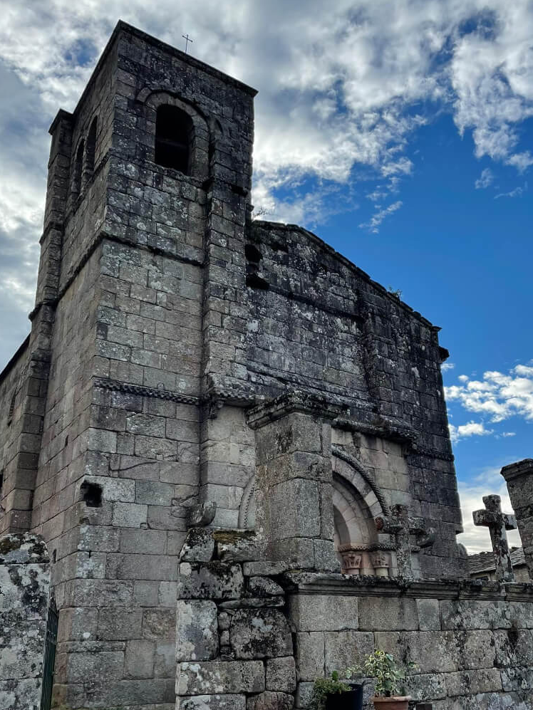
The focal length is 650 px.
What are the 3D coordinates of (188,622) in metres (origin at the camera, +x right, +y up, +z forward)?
(-0.53, -1.81, 4.35)

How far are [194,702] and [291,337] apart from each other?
7.79 meters

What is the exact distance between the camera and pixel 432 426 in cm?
1272

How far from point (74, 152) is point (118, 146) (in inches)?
108

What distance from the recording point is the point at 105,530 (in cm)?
833

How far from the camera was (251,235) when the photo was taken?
38.8 feet

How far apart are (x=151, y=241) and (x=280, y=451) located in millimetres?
5967

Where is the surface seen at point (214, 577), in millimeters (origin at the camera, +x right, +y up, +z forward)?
(-369, -1568, 4548)

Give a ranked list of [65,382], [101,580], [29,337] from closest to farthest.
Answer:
[101,580], [65,382], [29,337]

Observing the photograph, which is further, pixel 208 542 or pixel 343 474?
pixel 343 474

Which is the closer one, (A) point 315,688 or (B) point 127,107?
(A) point 315,688

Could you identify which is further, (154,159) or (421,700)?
(154,159)

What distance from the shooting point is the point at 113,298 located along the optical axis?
382 inches

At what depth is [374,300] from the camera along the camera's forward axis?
13217mm

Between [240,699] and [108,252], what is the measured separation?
23.5ft

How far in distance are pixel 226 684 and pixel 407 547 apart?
13.3 ft

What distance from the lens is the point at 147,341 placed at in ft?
32.0

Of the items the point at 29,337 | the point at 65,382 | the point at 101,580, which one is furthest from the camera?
the point at 29,337

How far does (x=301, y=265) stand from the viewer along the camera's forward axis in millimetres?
12291

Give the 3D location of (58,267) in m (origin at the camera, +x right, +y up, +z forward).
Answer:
(-3.86, 1.62, 12.24)

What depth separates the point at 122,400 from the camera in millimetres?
9138

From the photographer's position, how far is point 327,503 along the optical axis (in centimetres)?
526

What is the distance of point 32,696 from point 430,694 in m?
2.95
